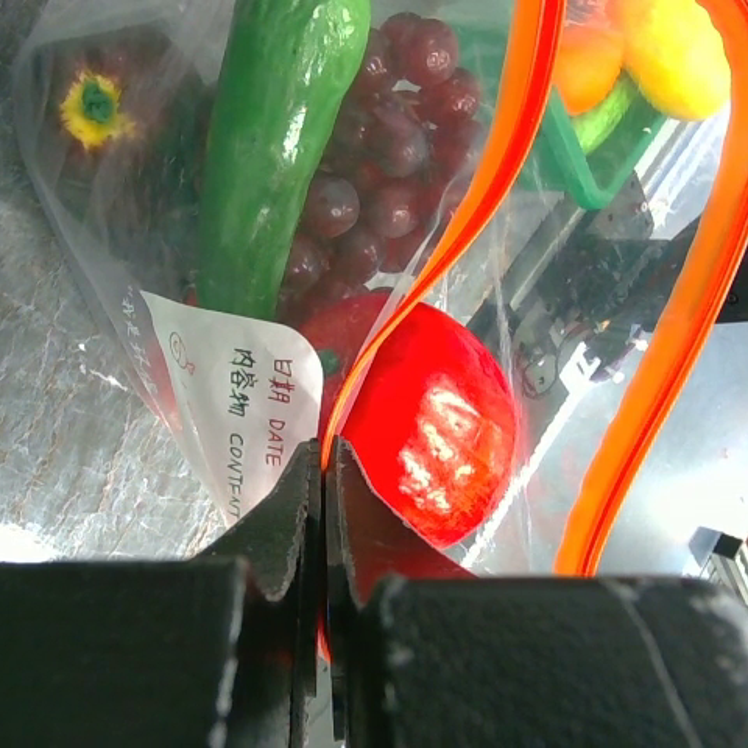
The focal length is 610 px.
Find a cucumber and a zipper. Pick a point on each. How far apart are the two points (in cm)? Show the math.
Cucumber: at (276, 142), depth ≈ 15.5 cm
Zipper: at (527, 63), depth ≈ 11.7 cm
Offset across the image ≈ 5.2 cm
Depth offset = 15.5 − 11.7 = 3.8 cm
Total distance = √(offset across the image² + depth offset²) = √(5.2² + 3.8²) = 6.4 cm
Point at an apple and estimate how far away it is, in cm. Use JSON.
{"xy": [430, 421], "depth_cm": 16.9}
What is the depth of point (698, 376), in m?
0.643
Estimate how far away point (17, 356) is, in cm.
26.8
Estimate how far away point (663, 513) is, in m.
0.650
